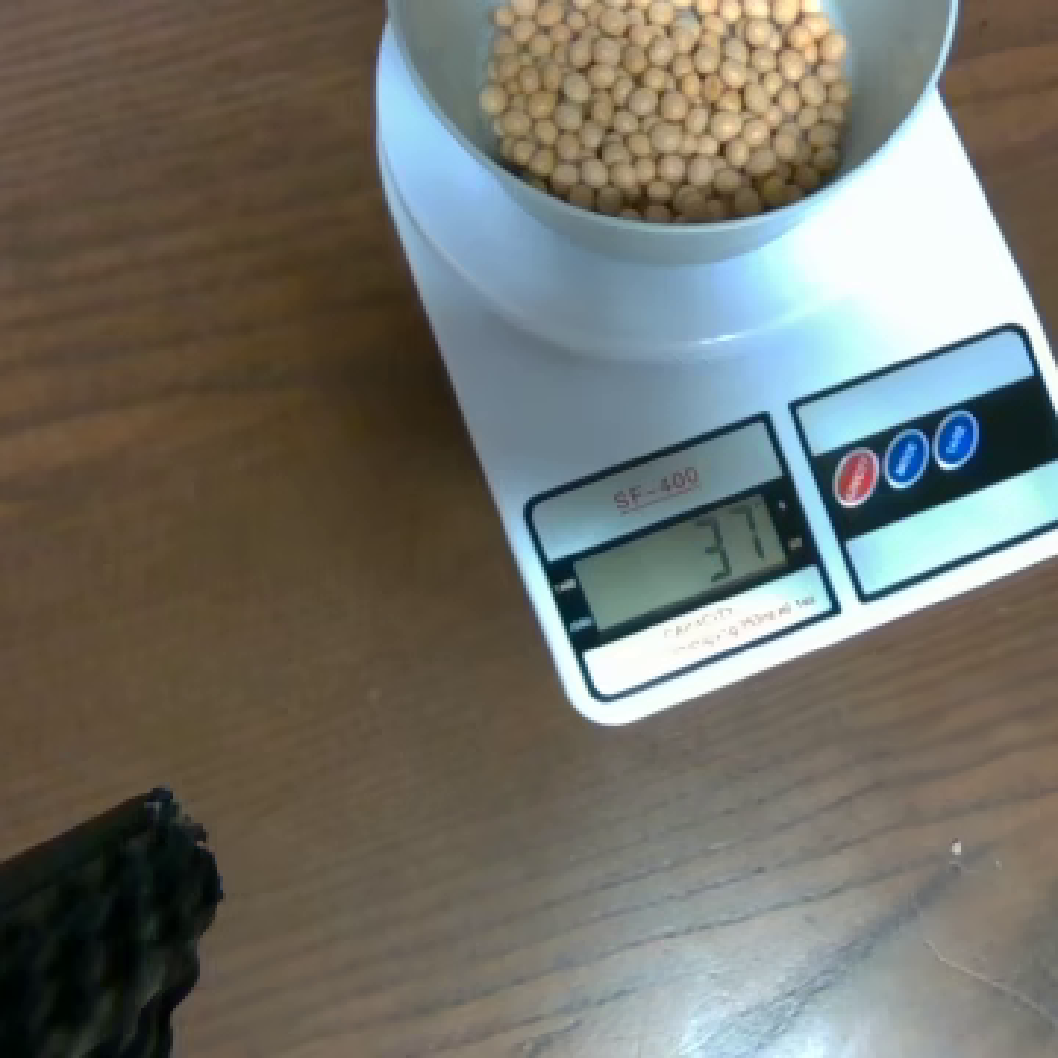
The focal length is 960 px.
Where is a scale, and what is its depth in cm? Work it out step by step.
Pixel: (777, 439)
Opposite edges: (459, 395), (986, 204)
Size in pixels = sqrt((986 - 459)^2 + (395 - 204)^2) = 561 px
Actual size: about 15.3 cm
Distance = focal length * actual size / size in pixels = 960 * 15.3 / 561 = 26.2 cm
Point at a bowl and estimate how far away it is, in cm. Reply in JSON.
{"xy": [909, 72], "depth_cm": 20.6}
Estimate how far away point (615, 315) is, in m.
0.230
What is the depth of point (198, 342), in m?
0.263
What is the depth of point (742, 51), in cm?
22.6
